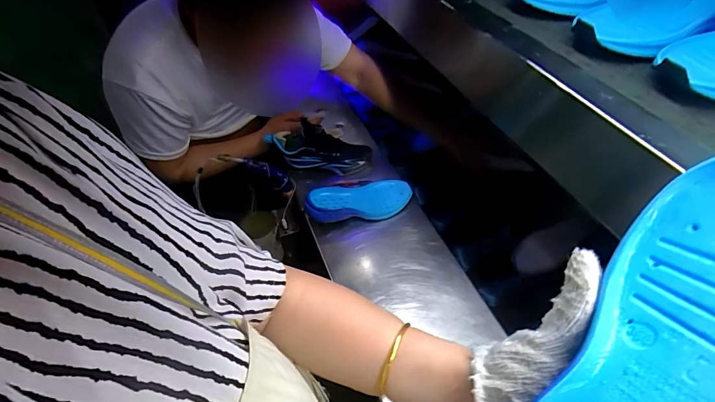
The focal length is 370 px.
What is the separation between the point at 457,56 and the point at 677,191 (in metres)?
0.790

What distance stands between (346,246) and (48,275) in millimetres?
609

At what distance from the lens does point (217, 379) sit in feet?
0.626

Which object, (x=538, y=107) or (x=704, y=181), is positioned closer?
(x=704, y=181)

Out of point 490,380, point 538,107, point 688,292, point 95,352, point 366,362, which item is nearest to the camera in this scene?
point 95,352

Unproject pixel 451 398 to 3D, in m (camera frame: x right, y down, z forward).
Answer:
(0.067, 0.140, 0.265)

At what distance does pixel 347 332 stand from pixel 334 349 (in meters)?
0.020

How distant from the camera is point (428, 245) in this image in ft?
2.455

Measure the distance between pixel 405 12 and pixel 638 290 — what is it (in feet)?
2.237

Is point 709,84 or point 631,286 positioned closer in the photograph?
point 631,286

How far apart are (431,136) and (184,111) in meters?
0.551

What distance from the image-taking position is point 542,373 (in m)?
0.226

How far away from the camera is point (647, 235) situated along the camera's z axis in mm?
216

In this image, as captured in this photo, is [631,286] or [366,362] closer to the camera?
[631,286]

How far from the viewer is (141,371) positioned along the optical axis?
170 mm

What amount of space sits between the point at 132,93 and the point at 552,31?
2.263 ft

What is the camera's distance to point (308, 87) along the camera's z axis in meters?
0.993

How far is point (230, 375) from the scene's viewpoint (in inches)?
7.70

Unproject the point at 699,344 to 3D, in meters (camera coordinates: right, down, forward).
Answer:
(0.174, 0.073, 0.191)

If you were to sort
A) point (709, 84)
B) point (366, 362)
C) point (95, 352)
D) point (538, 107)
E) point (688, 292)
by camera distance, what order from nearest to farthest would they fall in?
point (95, 352)
point (688, 292)
point (366, 362)
point (709, 84)
point (538, 107)

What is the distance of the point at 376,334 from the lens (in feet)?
0.961

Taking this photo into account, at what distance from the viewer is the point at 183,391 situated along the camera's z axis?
0.587 ft

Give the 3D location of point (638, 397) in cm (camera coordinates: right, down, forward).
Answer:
(14.7, 10.3, 19.6)
